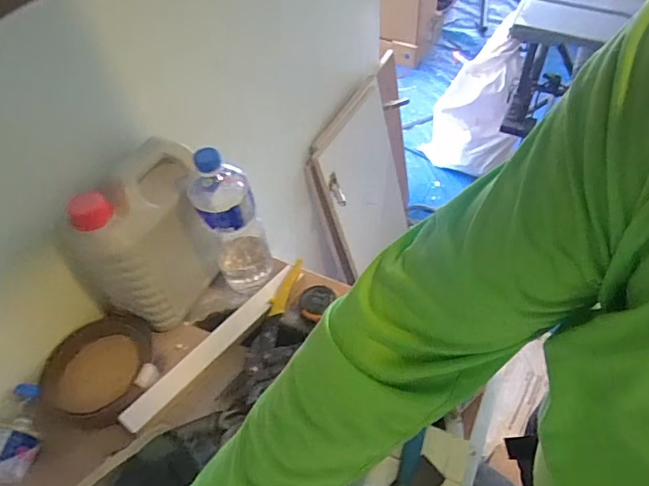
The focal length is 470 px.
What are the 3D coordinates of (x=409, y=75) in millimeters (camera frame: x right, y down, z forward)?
(438, -865, 2434)

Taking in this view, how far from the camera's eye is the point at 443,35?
255.0 cm

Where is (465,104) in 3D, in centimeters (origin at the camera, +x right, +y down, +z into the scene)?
(54.8, -53.7, 181.1)

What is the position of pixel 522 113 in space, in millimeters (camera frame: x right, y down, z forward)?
(595, -390, 1390)

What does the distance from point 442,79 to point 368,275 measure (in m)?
2.381

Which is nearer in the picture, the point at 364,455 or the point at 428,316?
the point at 428,316

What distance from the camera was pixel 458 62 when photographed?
2519 millimetres

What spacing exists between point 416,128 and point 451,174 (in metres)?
0.388

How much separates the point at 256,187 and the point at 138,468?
3.099 ft

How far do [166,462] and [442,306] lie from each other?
0.392 meters

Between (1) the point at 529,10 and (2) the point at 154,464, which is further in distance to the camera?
(1) the point at 529,10

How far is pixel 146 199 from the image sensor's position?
2.006ft

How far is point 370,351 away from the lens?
0.320 meters

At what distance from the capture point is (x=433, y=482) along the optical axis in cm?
57.1

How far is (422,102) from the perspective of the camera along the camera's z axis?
2290 millimetres

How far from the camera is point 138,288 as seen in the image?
64.0cm

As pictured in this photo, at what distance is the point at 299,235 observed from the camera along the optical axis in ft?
4.962

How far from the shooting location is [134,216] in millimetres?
598

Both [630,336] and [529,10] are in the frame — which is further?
[529,10]

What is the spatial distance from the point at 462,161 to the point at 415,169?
204mm

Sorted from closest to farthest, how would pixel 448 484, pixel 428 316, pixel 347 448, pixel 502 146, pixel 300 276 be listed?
1. pixel 428 316
2. pixel 347 448
3. pixel 448 484
4. pixel 300 276
5. pixel 502 146

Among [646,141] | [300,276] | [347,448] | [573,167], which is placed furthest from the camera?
[300,276]

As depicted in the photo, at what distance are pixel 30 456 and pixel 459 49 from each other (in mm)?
2597
